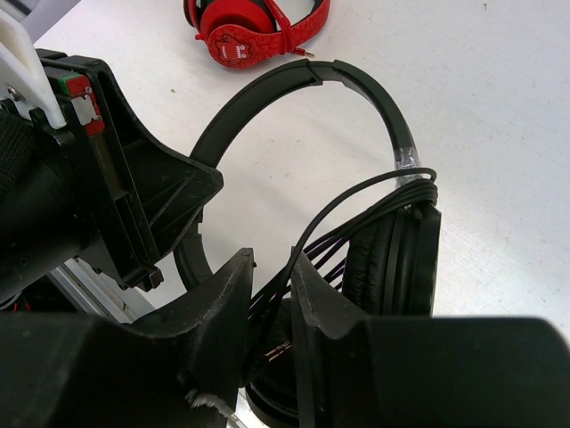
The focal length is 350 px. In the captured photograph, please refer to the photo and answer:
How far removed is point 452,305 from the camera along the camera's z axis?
33.3 cm

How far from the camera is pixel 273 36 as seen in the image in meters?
0.393

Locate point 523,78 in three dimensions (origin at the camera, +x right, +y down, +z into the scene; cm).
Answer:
(27.2, -16.2, 39.5)

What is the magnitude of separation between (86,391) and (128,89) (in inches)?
20.11

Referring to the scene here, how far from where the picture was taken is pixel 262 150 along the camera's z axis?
41.2 cm

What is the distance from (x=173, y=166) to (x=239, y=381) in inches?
4.57

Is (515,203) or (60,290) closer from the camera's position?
(515,203)

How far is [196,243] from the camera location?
226 mm

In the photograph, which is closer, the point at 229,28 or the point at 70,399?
the point at 70,399

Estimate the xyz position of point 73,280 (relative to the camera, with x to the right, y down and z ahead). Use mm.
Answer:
(-250, 72, 408)

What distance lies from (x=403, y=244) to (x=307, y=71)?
111 mm

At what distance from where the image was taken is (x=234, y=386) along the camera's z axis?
0.115 m

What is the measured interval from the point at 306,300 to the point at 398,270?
5.9 cm

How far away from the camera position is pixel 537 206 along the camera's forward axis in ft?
1.148

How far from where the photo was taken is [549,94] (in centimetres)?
38.4

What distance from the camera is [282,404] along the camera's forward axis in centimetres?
14.6

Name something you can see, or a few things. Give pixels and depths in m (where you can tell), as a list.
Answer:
- earcup (404, 259): 0.136 m
- dark cable (376, 211)
- black headphones (267, 89): 0.202 m

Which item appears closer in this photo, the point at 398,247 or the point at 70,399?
the point at 70,399
